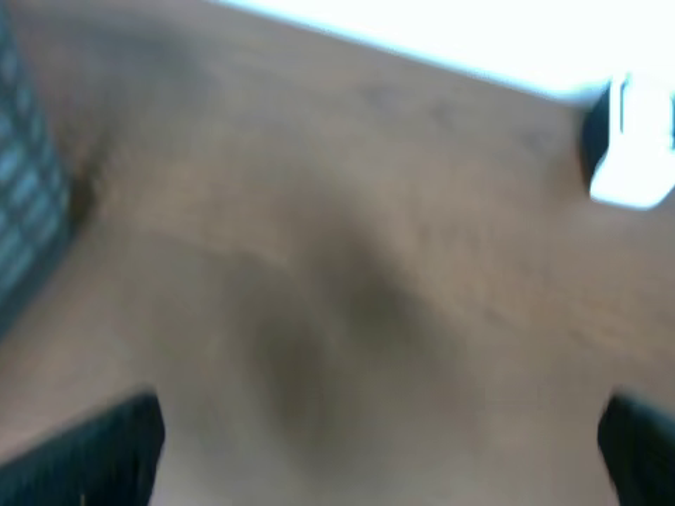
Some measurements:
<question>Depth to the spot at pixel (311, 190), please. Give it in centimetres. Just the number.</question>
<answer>43.8</answer>
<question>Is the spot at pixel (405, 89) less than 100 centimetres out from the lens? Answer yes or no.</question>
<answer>yes</answer>
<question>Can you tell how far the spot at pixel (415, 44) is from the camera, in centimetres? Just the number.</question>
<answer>55.7</answer>
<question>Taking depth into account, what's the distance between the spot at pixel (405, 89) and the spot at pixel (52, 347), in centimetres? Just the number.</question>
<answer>42.7</answer>
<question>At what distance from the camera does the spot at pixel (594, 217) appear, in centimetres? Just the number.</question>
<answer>47.0</answer>
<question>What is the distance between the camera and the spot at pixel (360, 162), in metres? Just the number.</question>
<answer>0.464</answer>
